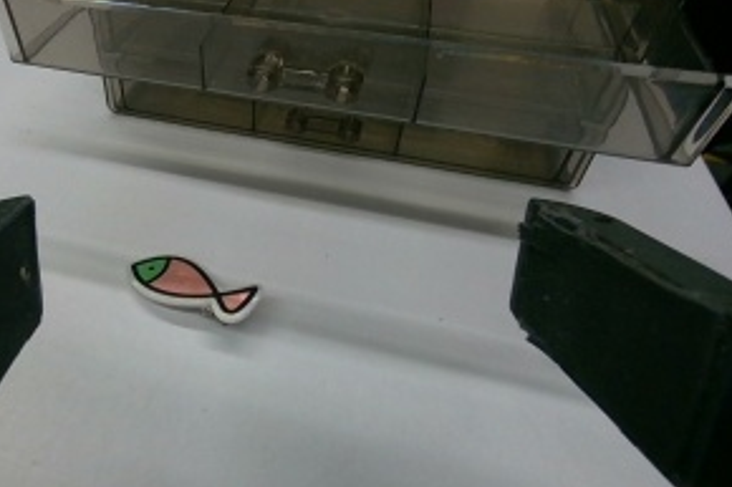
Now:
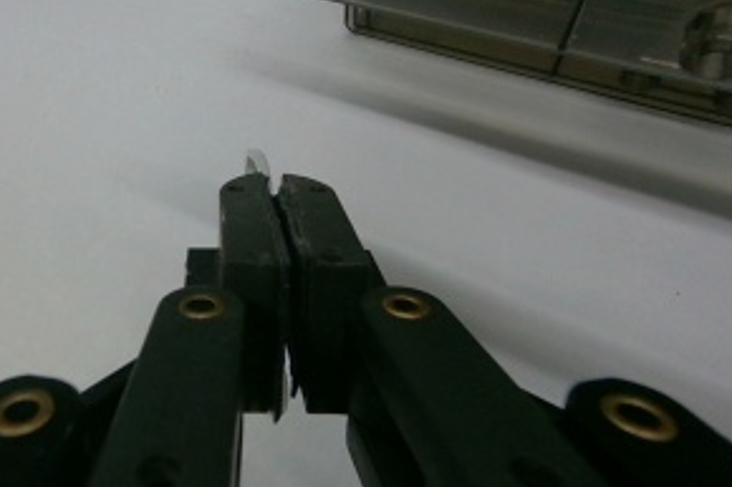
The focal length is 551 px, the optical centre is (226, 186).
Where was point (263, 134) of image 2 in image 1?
[39, 188]
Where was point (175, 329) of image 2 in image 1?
on the gripper
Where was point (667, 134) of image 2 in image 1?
[324, 163]
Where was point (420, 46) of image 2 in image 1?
[163, 119]
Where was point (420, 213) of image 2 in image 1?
[161, 229]
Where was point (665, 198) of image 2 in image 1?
[322, 200]
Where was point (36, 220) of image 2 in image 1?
out of view
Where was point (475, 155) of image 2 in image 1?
[201, 187]
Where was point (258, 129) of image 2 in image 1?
[37, 186]
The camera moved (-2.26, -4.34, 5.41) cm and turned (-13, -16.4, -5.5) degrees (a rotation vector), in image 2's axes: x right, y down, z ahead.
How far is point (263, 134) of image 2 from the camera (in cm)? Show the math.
In image 1: (39, 188)
Lens distortion: small
With the camera's turn undone = (39, 188) rotated by (13, 16.4, 5.5) degrees = (208, 53)
Disparity in y = 53 - 134 = -81 px
Pixels from centre = 53 - 186 = -133 px
Depth = (focal length × move down - pixels from centre × move ahead) / disparity = (551 × (-4.34) - (-133) × 5.41) / (-81) = (-2391.34 - (-719.53)) / (-81) = -1671.81 / (-81) = 20.6 cm
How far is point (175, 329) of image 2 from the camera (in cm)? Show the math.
In image 1: it moves with the camera, so can't triangulate
Estimated depth ≈ 6.7 cm
